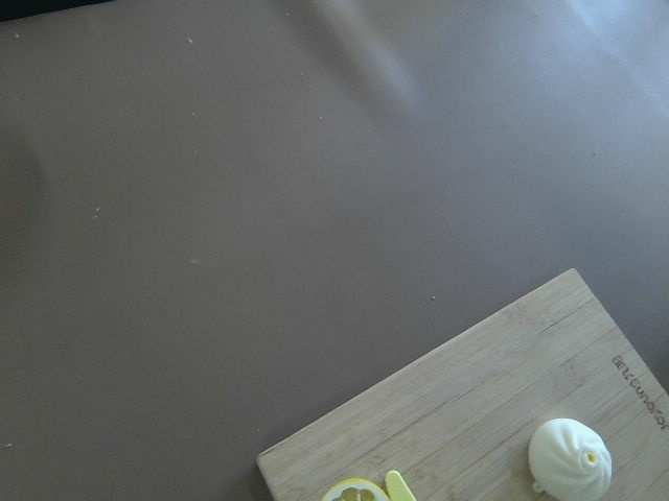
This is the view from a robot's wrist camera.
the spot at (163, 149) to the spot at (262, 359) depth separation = 6.1 centimetres
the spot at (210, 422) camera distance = 35.8 centimetres
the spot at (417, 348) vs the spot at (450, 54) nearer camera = The spot at (417, 348)
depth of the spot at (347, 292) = 42.2 centimetres
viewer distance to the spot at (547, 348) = 42.0 centimetres
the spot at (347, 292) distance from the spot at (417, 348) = 7.6 centimetres
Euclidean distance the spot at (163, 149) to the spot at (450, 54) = 34.7 centimetres
